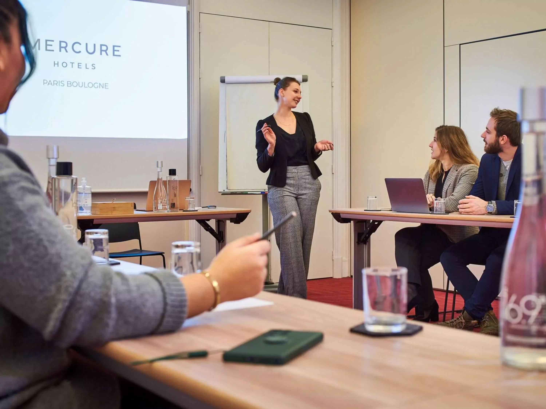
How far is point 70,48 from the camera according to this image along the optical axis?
4.45 meters

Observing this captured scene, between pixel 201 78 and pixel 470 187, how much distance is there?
2.70 meters

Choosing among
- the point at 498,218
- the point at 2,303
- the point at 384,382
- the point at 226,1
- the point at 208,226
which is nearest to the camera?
the point at 384,382

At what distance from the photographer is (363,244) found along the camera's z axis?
11.7 ft

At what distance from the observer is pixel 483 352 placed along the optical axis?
70cm

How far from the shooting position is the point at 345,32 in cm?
584

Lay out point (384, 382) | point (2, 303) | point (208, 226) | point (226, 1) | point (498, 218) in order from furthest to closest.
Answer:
1. point (226, 1)
2. point (208, 226)
3. point (498, 218)
4. point (2, 303)
5. point (384, 382)

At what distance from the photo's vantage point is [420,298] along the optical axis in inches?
138

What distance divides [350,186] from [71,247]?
531 centimetres

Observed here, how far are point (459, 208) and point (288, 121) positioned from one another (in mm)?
1587

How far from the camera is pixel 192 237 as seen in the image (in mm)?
5184

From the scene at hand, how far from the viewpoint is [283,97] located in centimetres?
417

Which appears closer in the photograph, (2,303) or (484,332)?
(2,303)

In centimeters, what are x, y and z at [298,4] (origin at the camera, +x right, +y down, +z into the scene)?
(25, -194, 557)

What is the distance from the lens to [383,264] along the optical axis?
5668 millimetres

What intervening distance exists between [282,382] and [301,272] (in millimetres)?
3409

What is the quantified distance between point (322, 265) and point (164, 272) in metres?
5.01

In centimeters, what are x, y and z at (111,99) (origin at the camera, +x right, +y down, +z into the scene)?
(-129, -84, 462)

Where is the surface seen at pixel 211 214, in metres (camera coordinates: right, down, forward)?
(-0.40, 0.07, 3.78)

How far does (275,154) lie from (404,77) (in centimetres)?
202

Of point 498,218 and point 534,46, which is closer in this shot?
point 498,218

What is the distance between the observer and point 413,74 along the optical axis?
17.3ft

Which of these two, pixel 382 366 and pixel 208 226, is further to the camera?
pixel 208 226
